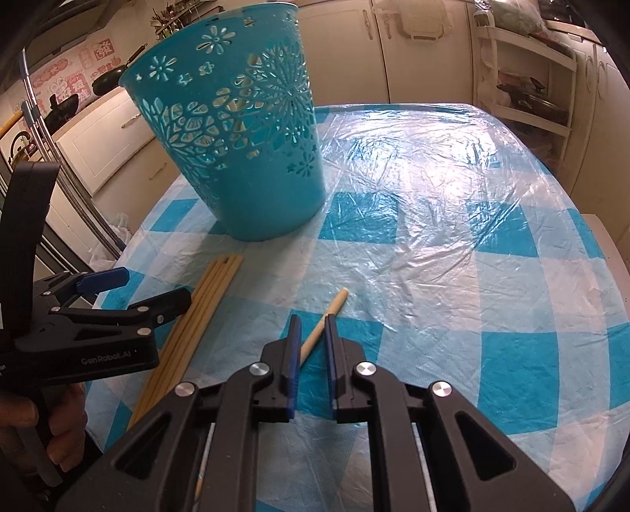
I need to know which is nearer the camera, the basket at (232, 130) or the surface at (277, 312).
That would be the basket at (232, 130).
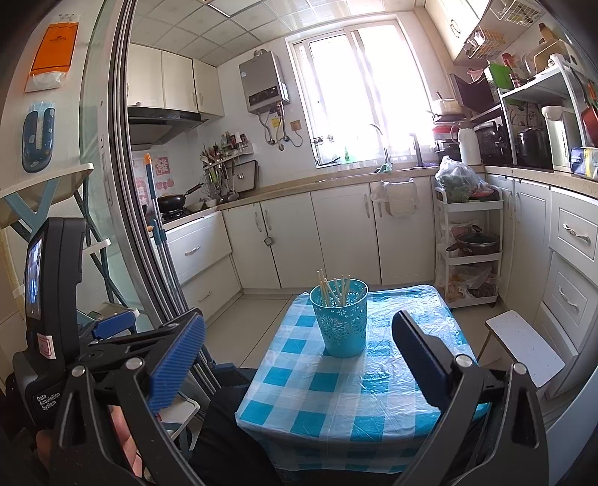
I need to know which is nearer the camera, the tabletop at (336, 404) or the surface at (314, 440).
That would be the surface at (314, 440).
